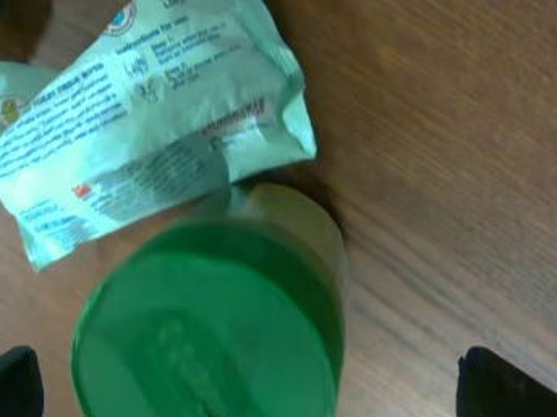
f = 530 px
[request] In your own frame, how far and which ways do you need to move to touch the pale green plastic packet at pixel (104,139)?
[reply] 4.2 centimeters left; 1.8 centimeters up; 7.7 centimeters forward
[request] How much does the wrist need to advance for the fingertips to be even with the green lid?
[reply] 2.3 centimeters
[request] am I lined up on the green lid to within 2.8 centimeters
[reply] yes
